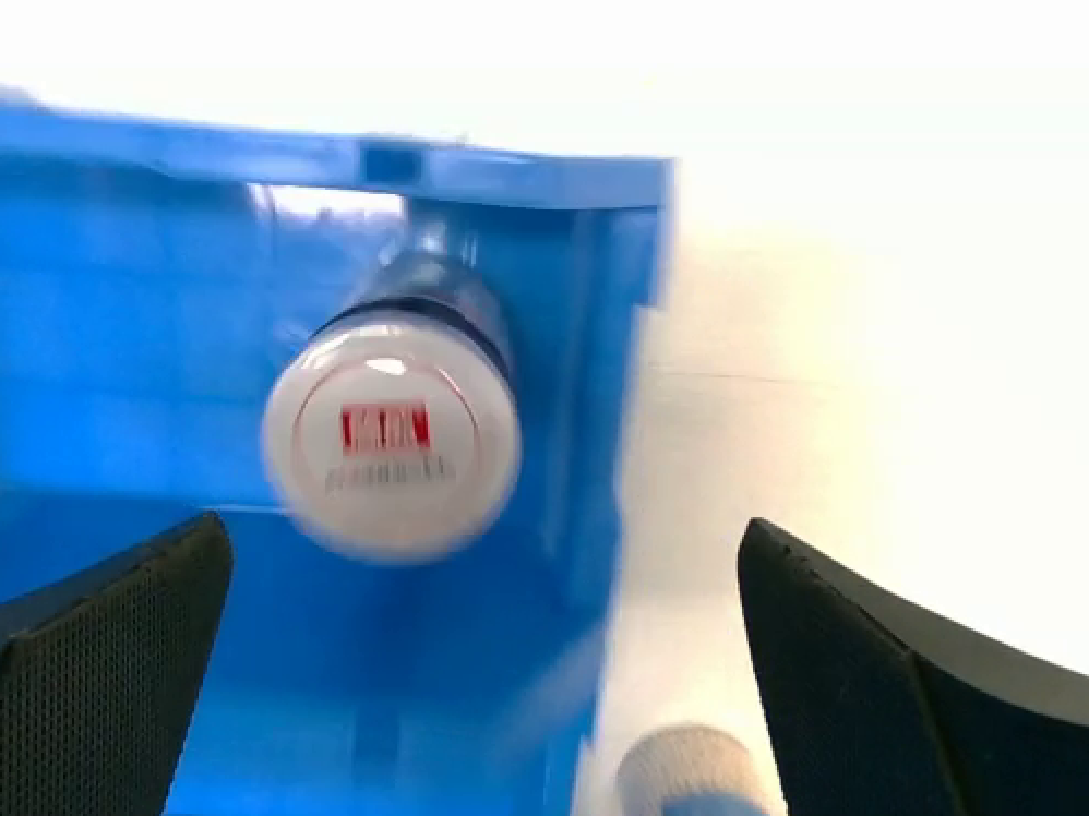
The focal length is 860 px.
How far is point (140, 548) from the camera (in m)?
0.127
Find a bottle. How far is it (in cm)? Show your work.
Location: (393, 439)
Edges: (321, 330), (510, 488)
Size in the image = sqrt((510 - 321)^2 + (488 - 330)^2) = 246 px
Actual size ≈ 6.4 cm
Depth = focal length * actual size / size in the image = 860 * 6.4 / 246 = 22.4 cm
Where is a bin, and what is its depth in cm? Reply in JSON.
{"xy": [68, 300], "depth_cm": 31.2}
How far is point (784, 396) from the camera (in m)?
0.324
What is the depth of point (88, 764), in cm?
10.3
